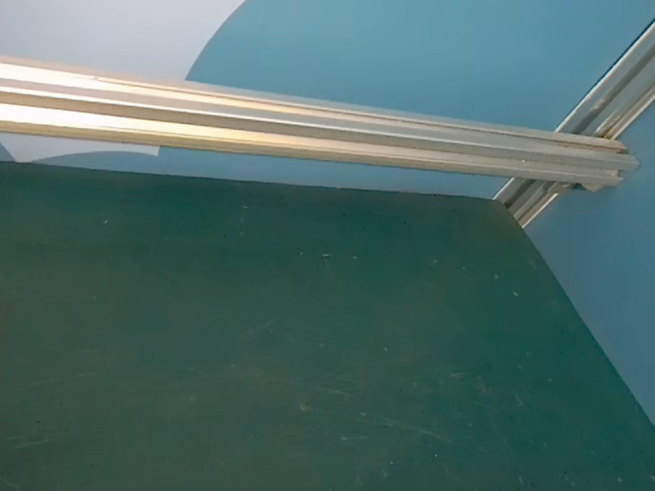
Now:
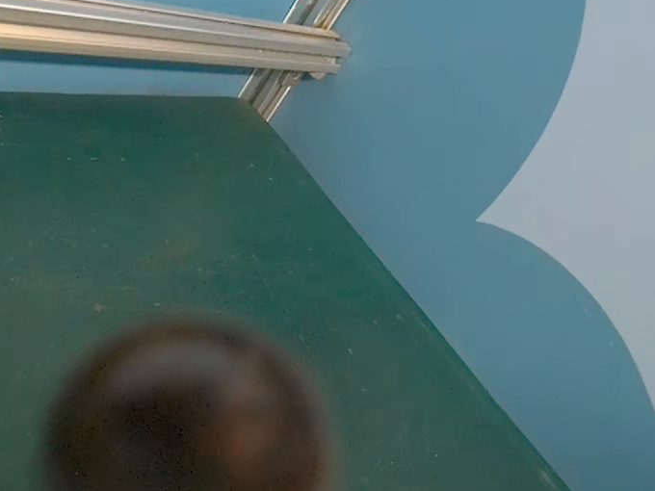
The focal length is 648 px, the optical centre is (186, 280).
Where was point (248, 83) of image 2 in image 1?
[508, 185]
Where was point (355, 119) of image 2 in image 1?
[632, 241]
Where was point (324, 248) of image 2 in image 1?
[567, 384]
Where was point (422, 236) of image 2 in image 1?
out of view
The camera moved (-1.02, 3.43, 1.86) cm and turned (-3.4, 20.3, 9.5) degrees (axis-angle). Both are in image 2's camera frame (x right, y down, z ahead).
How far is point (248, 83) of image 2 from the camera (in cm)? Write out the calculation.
Same point in image 1: (508, 185)
Lens distortion: small, but non-square pixels can throw off triangulation
Depth by eye ≈ 66.5 cm
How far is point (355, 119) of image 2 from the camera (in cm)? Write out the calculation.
Same point in image 1: (632, 241)
Lens distortion: small, but non-square pixels can throw off triangulation
Depth by eye ≈ 66.0 cm
